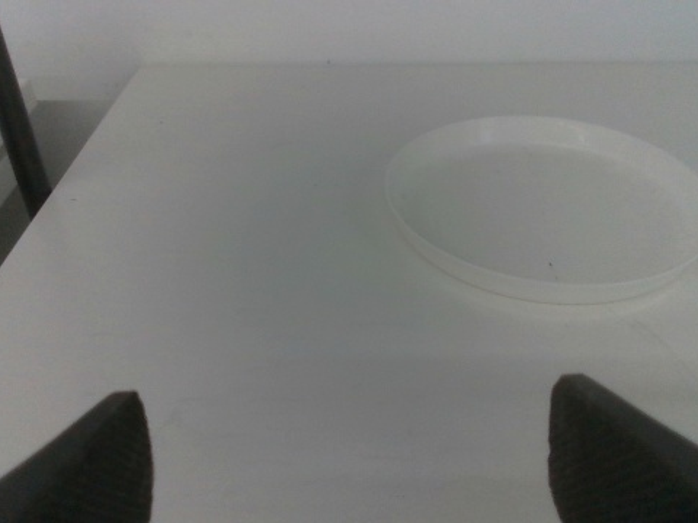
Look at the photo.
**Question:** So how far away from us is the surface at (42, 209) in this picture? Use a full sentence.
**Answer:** The camera depth at the surface at (42, 209) is 41.0 cm.

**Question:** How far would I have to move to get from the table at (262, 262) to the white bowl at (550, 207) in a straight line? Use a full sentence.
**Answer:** The segment joining the table at (262, 262) and the white bowl at (550, 207) has a length of 17.7 cm.

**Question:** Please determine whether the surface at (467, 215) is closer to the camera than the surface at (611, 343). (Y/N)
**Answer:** N

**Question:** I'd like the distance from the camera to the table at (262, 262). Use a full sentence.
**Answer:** The camera is separated from the table at (262, 262) by 36.3 cm.

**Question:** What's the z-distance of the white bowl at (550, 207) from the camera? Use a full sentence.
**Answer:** In camera coordinates, the white bowl at (550, 207) has a depth of 40.1 cm.

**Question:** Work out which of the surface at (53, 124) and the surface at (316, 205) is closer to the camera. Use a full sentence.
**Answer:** Of the surface at (53, 124) and the surface at (316, 205), nearest the camera position is the surface at (316, 205).

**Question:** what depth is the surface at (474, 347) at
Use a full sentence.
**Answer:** The distance from the camera to the surface at (474, 347) is 31.2 cm.

